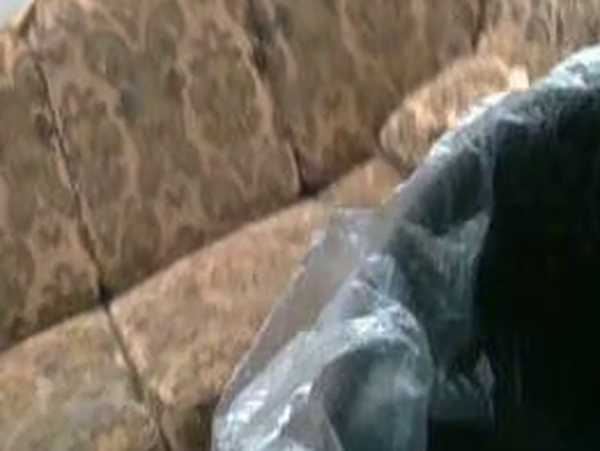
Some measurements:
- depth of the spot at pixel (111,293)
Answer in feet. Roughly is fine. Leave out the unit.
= 6
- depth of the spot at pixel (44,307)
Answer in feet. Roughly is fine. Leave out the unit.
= 6
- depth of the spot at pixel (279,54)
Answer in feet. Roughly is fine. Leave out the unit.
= 6
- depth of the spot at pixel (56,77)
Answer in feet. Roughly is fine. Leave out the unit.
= 6
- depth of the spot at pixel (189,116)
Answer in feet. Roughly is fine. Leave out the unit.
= 6
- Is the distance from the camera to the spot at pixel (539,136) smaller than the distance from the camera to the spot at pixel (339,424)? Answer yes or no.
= no
